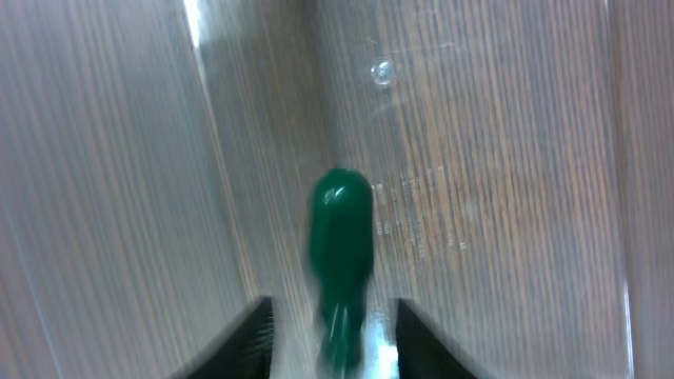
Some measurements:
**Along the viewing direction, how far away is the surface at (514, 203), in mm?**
The camera is 138 mm from the surface at (514, 203).

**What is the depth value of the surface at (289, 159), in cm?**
It's 15.2 cm away.

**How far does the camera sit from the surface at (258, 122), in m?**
Its depth is about 0.151 m.

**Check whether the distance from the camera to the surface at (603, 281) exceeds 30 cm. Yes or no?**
no

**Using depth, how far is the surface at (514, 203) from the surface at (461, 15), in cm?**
About 7.7 cm apart.

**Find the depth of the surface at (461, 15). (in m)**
That's 0.130 m.

